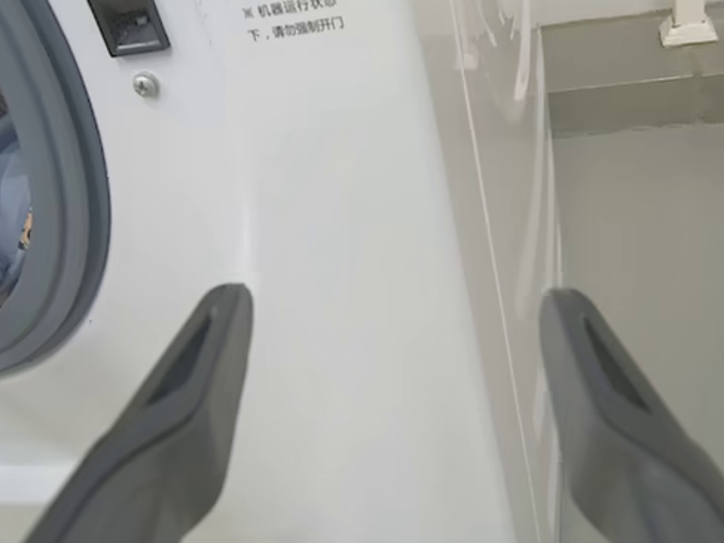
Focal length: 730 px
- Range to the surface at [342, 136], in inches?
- About 8.4in
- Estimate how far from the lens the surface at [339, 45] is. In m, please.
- About 0.195m
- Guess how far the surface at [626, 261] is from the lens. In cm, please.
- About 75.9cm
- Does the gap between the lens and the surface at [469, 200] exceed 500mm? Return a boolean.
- False
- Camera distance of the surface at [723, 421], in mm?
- About 586mm
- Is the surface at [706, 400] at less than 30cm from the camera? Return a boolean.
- False
